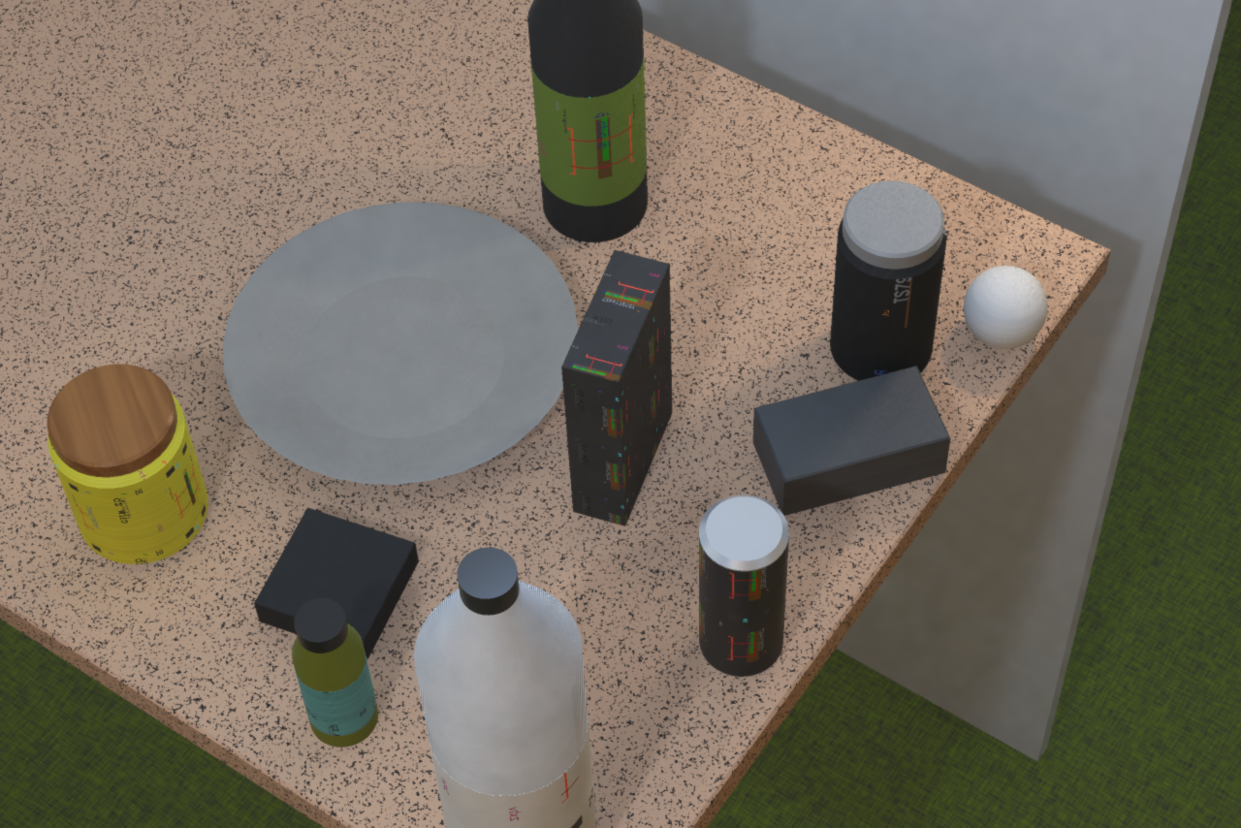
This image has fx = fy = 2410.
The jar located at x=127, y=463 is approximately 0.3 feet in width.
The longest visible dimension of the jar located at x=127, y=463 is 0.4 feet.
